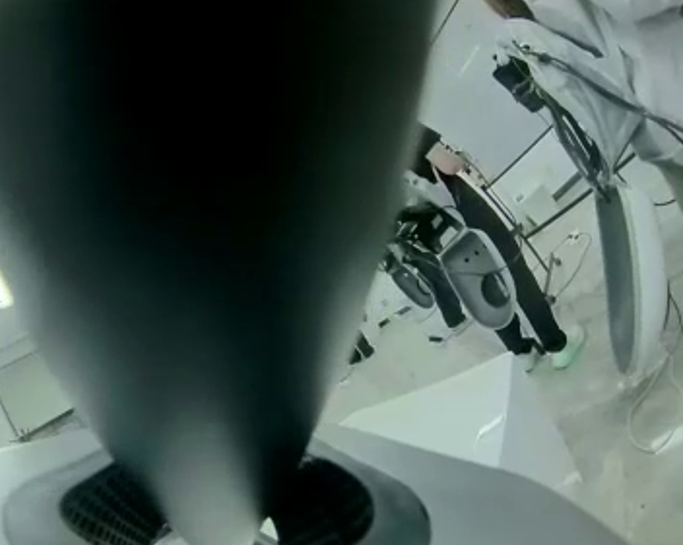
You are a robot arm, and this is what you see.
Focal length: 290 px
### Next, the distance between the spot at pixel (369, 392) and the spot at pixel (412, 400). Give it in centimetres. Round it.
209cm

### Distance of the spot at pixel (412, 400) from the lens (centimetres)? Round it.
101cm

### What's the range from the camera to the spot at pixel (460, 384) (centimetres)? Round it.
88cm

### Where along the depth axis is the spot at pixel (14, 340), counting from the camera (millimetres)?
1709mm

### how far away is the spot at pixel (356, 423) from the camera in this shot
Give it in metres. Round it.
1.12m

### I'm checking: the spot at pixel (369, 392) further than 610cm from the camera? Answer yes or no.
No

